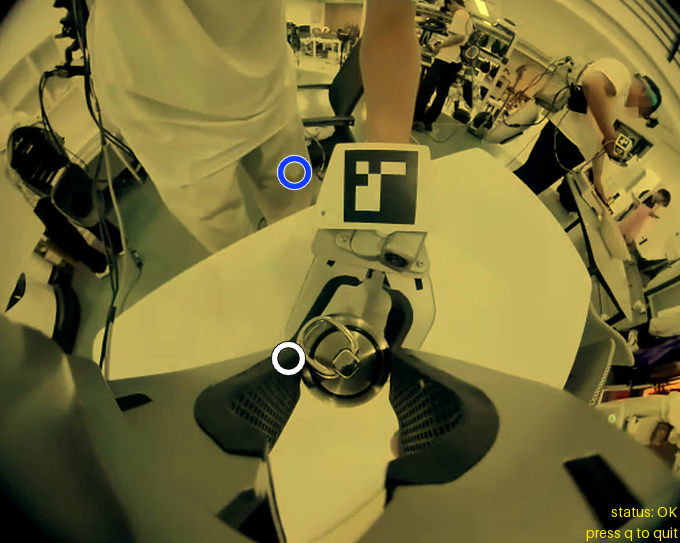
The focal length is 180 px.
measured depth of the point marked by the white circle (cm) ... 8.4
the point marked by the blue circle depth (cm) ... 43.6
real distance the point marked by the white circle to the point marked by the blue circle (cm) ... 47.3
